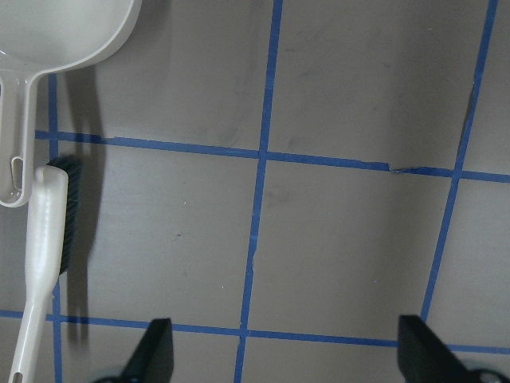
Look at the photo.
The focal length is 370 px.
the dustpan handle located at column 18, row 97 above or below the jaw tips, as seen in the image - Above
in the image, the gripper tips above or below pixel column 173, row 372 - Above
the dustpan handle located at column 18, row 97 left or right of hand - Left
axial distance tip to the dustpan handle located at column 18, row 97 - 20 cm
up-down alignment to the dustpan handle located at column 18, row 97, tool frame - 13 cm up
